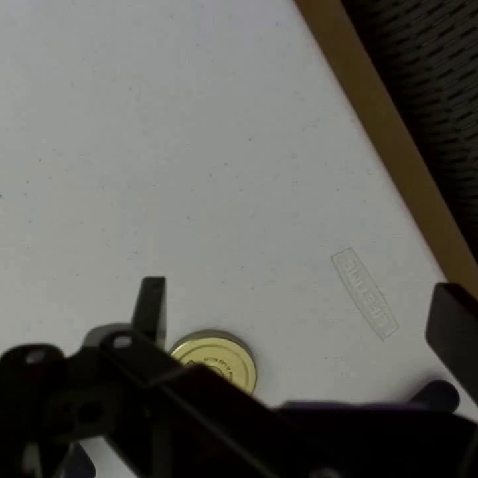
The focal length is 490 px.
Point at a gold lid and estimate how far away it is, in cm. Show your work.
Pixel: (210, 347)
Edge pixels: (182, 337), (256, 371)
Apparent size = √((256 - 182)² + (371 - 337)²) = 81 px
Physical size ≈ 5.6 cm
Distance = focal length · physical size / apparent size = 490 · 5.6 / 81 = 33.9 cm
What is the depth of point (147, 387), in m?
0.095
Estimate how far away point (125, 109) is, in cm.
28.9
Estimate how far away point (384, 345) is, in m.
0.350
